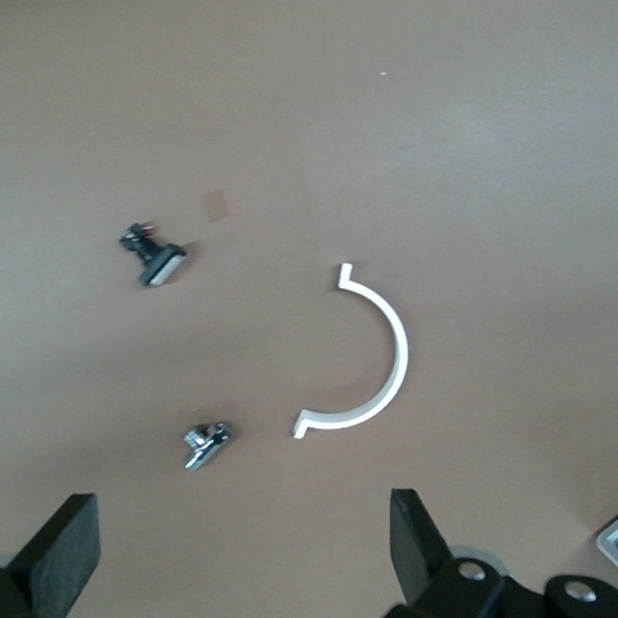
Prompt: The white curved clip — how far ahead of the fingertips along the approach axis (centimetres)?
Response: Along the gripper's pointing direction, the white curved clip lies ahead of the fingertips by 37.0 centimetres.

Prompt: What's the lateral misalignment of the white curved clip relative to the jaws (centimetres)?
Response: To line the gripper up with the white curved clip, it needs to move 4.3 centimetres to the right.

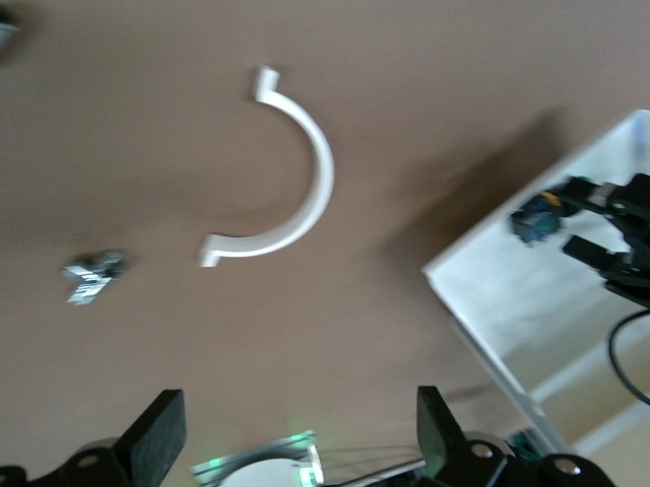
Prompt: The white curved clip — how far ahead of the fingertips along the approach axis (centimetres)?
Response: Along the gripper's pointing direction, the white curved clip lies ahead of the fingertips by 22.9 centimetres.

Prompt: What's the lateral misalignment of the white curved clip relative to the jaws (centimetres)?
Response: To line the gripper up with the white curved clip, it needs to move 9.9 centimetres to the left.

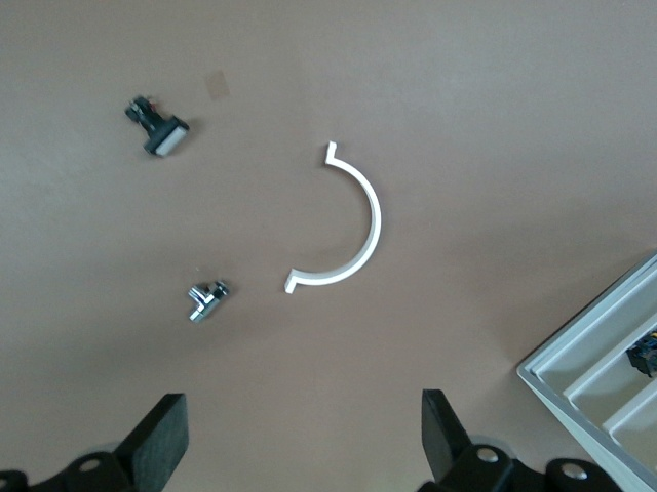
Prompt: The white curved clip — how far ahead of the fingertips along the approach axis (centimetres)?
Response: Along the gripper's pointing direction, the white curved clip lies ahead of the fingertips by 34.3 centimetres.

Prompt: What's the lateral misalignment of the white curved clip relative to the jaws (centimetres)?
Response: To line the gripper up with the white curved clip, it needs to move 3.3 centimetres to the left.

